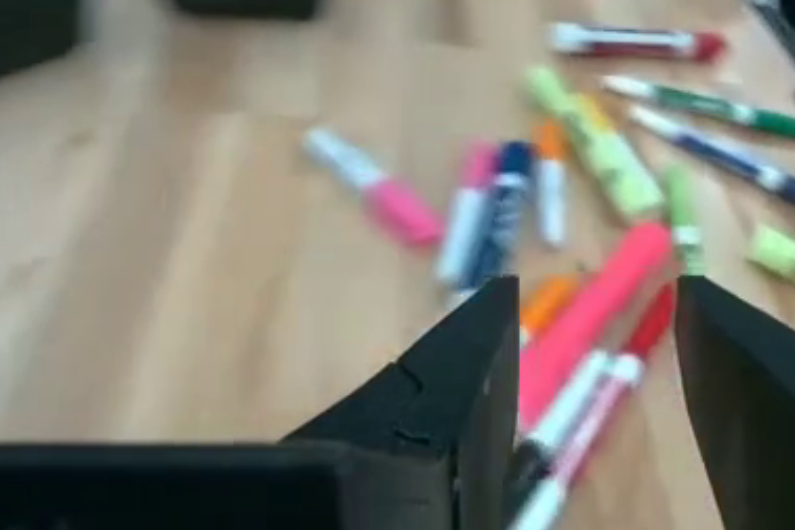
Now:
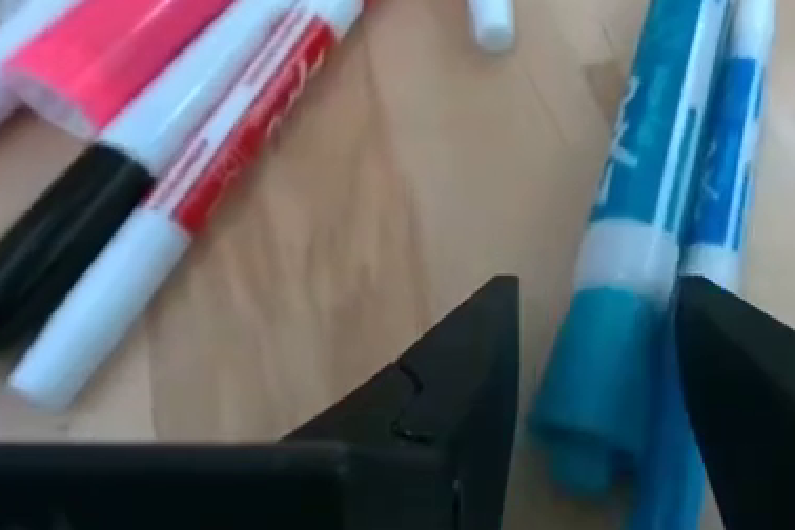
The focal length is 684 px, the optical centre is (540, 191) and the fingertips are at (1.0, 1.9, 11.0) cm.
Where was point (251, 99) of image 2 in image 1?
[595, 425]
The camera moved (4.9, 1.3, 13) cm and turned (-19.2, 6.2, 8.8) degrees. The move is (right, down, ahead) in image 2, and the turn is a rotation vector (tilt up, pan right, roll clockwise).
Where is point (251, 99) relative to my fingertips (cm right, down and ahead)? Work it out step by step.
Match in image 1: (595, 425)
Lens distortion: small
Without the rotation = (595, 425) rotated by (19.2, -6.2, -8.8) degrees = (536, 183)
Disparity in x = 536 - 251 = 285 px
Pixels from centre = 536 - 540 = -4 px
Depth = (focal length * move right - pixels from centre * move ahead) / disparity = (684 * 4.9 - (-4) * 13) / 285 = (3351.6 - (-52)) / 285 = 3403.6 / 285 = 11.9 cm
Right of the camera = (x - centre x) * depth / focal length = (251 - 540) * 11.9 / 684 = -5.0 cm
Down from the camera = (y - centre y) * depth / focal length = (99 - 191) * 11.9 / 684 = -1.6 cm
From the fingertips = (right, down, depth) - fingertips = (-5.0, -1.6, 11.9) - (1.0, 1.9, 11.0) = (-6.0, -3.5, 0.9) cm
If I closed now, would that point be between the fingertips? no
